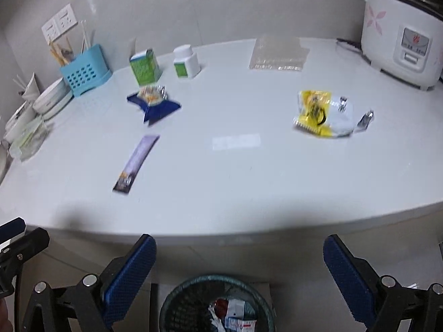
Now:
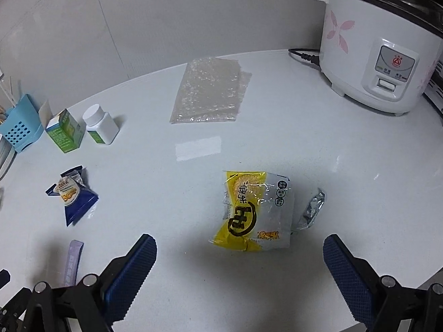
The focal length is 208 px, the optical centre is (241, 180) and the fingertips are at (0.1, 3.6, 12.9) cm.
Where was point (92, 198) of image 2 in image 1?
[174, 106]
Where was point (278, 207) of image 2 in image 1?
[341, 113]
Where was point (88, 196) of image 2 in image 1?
[171, 104]
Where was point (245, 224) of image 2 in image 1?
[318, 118]
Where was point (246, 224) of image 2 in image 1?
[319, 118]
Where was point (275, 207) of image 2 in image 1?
[338, 113]
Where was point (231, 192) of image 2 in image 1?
[305, 102]
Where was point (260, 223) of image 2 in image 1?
[329, 120]
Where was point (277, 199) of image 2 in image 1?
[340, 108]
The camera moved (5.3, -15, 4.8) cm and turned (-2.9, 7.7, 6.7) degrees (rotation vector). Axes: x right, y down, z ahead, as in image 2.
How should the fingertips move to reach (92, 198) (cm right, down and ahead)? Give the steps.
Match in image 1: (174, 106)
Lens distortion: too large to triangulate
Estimated depth ≈ 24.4 cm
Right of the camera ≈ -21.7 cm
Down from the camera ≈ 2.7 cm
Offset = (right, down, depth) − fingertips = (-21.7, 2.7, 24.4) − (0.1, 3.6, 12.9) = (-21.8, -0.9, 11.5) cm
Is that point where the fingertips would close? no
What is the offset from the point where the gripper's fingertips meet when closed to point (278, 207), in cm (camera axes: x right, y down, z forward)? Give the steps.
Match in image 1: (341, 113)
Lens distortion: too large to triangulate
Estimated depth ≈ 21.6 cm
Right of the camera = (x − centre x) × depth / focal length = (278 − 241) × 21.6 / 208 = 3.8 cm
Down from the camera = (y − centre y) × depth / focal length = (207 − 180) × 21.6 / 208 = 2.8 cm
Offset = (right, down, depth) − fingertips = (3.8, 2.8, 21.6) − (0.1, 3.6, 12.9) = (3.7, -0.8, 8.7) cm
Is that point where the fingertips would close? no
